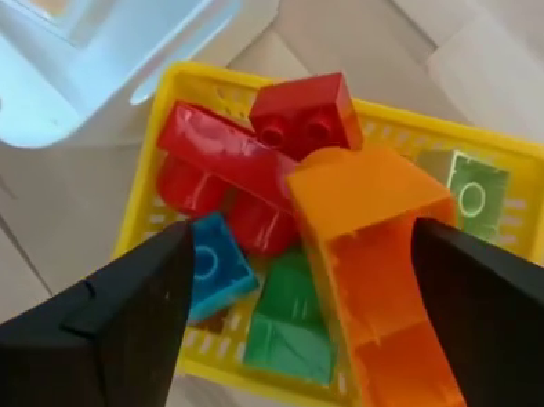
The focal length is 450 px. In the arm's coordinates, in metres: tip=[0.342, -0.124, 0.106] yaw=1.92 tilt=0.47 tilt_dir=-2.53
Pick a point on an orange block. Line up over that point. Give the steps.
Orange block: pixel (373, 268)
Spot straight below the gripper: (313, 244)
Gap right in the image ≈ 0.013 m
Gap up in the image ≈ -0.005 m
Image right, in the arm's axes = (cos(yaw), sin(yaw)) = (cos(1.92), sin(1.92)) = (-0.342, 0.940)
Image up, in the arm's axes = (-sin(yaw), cos(yaw)) = (-0.940, -0.342)
Move = gap right * image right + gap up * image up = 0.013 * (-0.342, 0.940) + (-0.005) * (-0.940, -0.342) = (0.000, 0.014) m
New position = tip + move = (0.342, -0.124) + (0.000, 0.014) = (0.342, -0.110) m
Length of the move = sqrt(0.000^2 + 0.014^2) = 0.014 m
Lined up already (within 0.02 m)? 0.014 < 0.02, so yes
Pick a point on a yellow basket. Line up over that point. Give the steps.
Yellow basket: pixel (529, 160)
Spot straight below the gripper: (313, 244)
Gap right in the image ≈ 0.076 m
Gap up in the image ≈ 0.027 m
Image right, in the arm's axes = (cos(yaw), sin(yaw)) = (cos(1.92), sin(1.92)) = (-0.342, 0.940)
Image up, in the arm's axes = (-sin(yaw), cos(yaw)) = (-0.940, -0.342)
Move = gap right * image right + gap up * image up = 0.076 * (-0.342, 0.940) + 0.027 * (-0.940, -0.342) = (-0.051, 0.062) m
New position = tip + move = (0.342, -0.124) + (-0.051, 0.062) = (0.291, -0.062) m
Length of the move = sqrt((-0.051)^2 + 0.062^2) = 0.080 m
Lined up already (within 0.02 m)? 0.080 >= 0.02, so no
